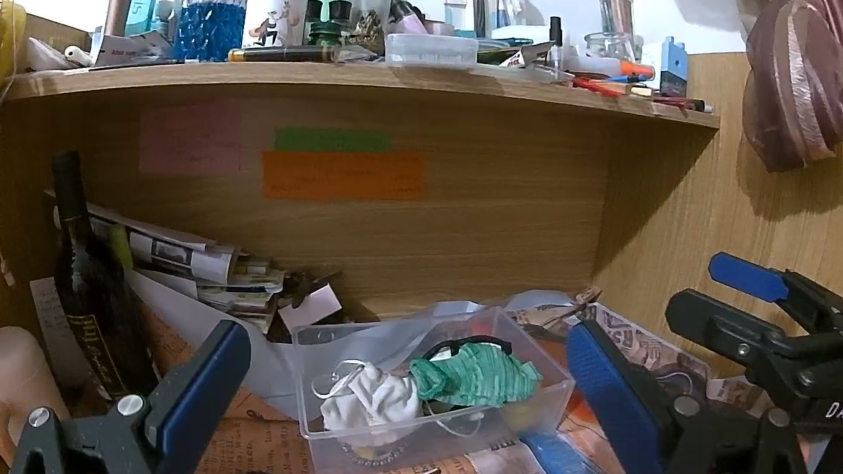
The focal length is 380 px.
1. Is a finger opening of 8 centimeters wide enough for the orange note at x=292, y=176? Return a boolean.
true
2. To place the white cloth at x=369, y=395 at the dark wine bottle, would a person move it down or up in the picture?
up
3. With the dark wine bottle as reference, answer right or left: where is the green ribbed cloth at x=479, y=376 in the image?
right
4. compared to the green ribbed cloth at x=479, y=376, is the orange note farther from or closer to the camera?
farther
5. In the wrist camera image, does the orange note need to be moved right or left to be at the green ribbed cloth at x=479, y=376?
right
